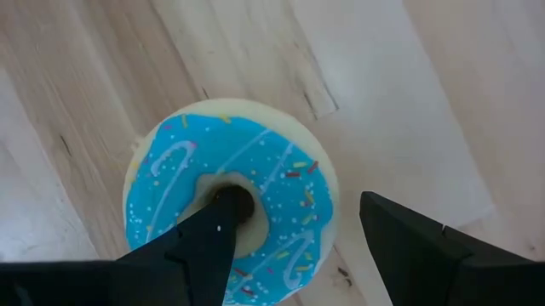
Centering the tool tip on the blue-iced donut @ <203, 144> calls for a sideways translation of 0.034 m to the left.
